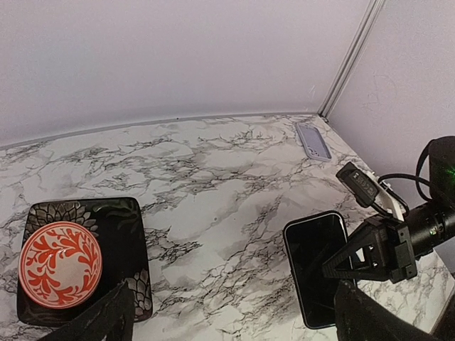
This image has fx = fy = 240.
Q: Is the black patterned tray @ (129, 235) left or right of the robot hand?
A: left
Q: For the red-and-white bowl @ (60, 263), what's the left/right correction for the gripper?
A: 23.2 cm left
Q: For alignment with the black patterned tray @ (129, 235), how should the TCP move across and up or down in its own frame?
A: 15.3 cm left, then 12.8 cm down
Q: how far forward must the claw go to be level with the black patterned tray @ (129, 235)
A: approx. 19.4 cm
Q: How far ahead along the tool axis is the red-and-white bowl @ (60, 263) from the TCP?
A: approx. 11.6 cm
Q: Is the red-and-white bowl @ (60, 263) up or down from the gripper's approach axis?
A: down
